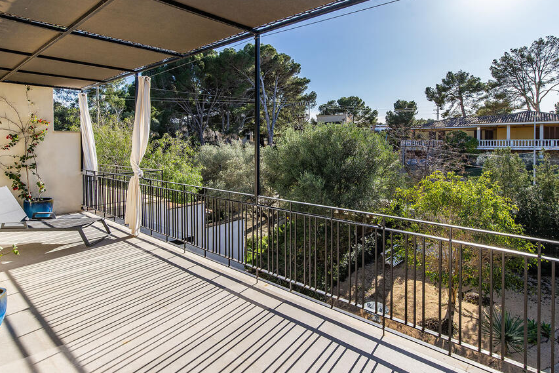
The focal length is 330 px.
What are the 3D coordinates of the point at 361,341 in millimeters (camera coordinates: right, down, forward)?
(572, 1076, 2340)

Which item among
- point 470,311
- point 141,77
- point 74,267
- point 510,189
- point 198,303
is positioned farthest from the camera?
point 510,189

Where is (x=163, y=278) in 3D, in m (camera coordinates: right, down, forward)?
(-1.19, 0.94, 3.47)

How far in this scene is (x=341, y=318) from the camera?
2.67 m

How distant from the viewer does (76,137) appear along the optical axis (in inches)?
267

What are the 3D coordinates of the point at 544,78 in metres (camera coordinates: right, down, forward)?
(18.93, -7.69, 23.26)

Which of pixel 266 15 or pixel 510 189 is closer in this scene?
pixel 266 15

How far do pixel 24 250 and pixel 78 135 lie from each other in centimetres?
320

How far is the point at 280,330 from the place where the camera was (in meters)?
2.49

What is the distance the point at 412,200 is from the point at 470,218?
1.14 meters

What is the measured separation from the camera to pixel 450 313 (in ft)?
7.18

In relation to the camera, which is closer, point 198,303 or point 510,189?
point 198,303

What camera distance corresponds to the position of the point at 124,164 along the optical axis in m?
11.0

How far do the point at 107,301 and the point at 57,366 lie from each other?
2.86ft

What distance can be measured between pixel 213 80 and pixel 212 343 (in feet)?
69.7

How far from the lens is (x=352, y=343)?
2.31 meters

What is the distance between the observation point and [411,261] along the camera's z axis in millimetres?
7647

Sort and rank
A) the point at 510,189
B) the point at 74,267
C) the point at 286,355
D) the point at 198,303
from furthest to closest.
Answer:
1. the point at 510,189
2. the point at 74,267
3. the point at 198,303
4. the point at 286,355

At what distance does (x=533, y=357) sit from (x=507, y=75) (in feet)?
88.3

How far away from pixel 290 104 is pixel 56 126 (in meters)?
15.2

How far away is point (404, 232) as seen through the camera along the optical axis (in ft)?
7.83

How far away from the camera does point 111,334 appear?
2456 millimetres

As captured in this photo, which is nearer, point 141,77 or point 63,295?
point 63,295
